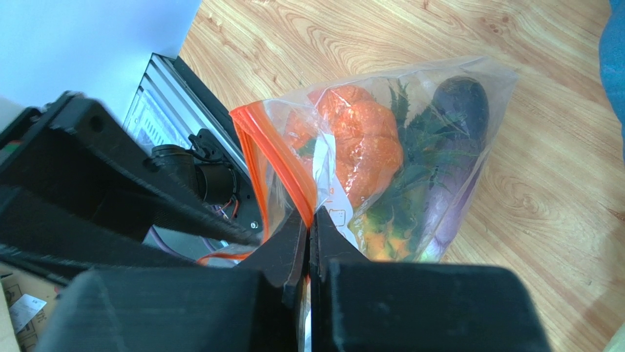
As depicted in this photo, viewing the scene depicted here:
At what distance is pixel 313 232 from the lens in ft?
0.351

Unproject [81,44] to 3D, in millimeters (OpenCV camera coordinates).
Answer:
(-370, -213, 509)

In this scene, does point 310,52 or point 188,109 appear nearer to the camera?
point 310,52

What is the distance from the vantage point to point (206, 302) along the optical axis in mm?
32

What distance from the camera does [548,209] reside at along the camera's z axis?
274 mm

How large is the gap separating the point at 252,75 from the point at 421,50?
9.45 inches

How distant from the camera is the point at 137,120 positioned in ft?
2.067

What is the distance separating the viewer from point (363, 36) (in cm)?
36.3

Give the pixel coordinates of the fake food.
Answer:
(366, 154)

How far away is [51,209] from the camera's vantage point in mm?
127

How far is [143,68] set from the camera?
604 mm

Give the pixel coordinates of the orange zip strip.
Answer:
[275,157]

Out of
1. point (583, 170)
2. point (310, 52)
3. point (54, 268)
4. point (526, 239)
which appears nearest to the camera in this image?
point (54, 268)

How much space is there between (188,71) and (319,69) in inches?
11.35

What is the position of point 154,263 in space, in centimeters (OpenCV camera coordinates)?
(-7.5, 4.3, 15.3)

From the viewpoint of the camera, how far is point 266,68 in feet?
1.456

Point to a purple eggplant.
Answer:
[454,140]

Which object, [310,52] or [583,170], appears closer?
[583,170]

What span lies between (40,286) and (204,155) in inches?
38.14
